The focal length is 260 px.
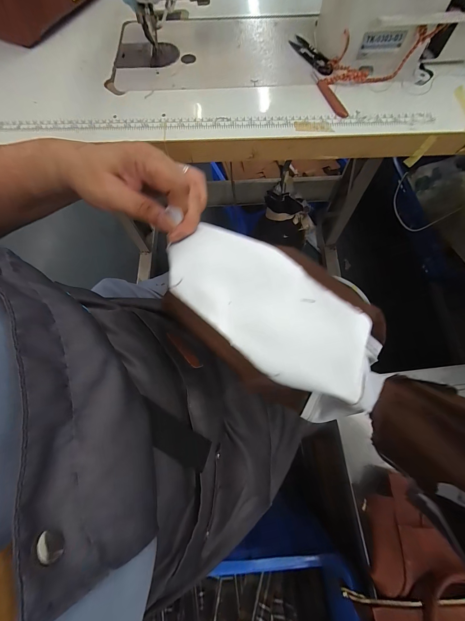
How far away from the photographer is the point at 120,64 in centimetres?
40.6

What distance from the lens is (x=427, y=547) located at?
36.2 centimetres

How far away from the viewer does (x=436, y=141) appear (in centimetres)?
36.2

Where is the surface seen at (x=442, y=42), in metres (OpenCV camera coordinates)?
(0.291, -0.372, 0.361)

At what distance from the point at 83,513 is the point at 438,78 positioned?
25.09 inches

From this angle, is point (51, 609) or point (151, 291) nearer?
point (51, 609)

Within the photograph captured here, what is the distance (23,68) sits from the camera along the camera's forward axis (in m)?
0.42

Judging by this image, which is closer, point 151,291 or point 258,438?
point 258,438

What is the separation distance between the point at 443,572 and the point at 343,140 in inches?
23.86

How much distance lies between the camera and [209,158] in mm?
385

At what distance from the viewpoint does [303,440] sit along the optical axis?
0.78 meters

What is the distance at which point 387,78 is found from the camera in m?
0.39

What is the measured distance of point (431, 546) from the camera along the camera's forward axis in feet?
1.18

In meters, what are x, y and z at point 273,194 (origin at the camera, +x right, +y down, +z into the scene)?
(0.082, -0.232, 0.520)

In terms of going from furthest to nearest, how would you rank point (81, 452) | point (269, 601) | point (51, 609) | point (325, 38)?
1. point (269, 601)
2. point (325, 38)
3. point (81, 452)
4. point (51, 609)

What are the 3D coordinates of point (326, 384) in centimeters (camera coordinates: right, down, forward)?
(7.4, 5.8, 20.5)

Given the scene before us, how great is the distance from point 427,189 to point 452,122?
440 mm

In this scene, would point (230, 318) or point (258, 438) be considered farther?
point (258, 438)

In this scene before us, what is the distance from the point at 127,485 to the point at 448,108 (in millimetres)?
572

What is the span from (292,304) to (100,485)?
186 millimetres

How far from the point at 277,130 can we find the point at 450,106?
9.55 inches

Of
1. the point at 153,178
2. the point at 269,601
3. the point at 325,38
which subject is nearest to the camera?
the point at 153,178

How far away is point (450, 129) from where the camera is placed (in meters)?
0.35
